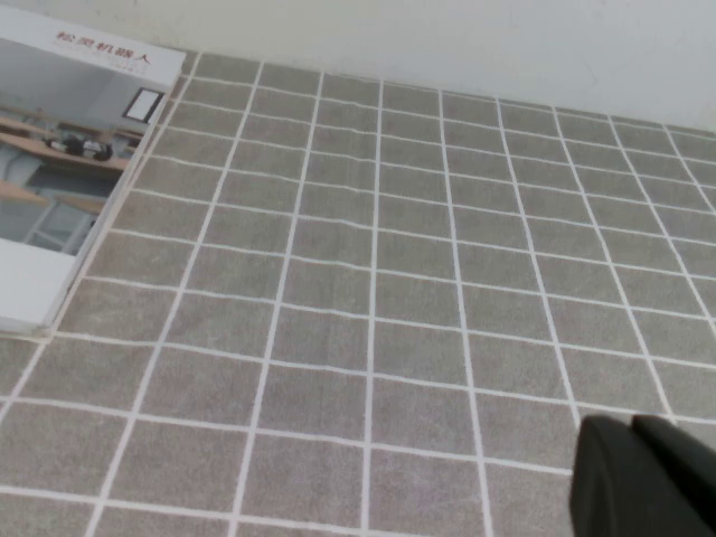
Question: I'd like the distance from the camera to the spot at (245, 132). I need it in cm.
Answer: From where the picture was taken, the spot at (245, 132) is about 47.2 cm away.

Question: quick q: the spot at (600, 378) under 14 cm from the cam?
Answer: no

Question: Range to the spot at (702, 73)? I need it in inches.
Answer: The z-distance from the camera to the spot at (702, 73) is 22.9 in.

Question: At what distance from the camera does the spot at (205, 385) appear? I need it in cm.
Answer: Relative to the camera, the spot at (205, 385) sits at a depth of 30.3 cm.

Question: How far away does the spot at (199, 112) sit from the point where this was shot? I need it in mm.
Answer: Measured from the camera, the spot at (199, 112) is 480 mm away.

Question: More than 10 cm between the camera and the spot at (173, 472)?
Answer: yes

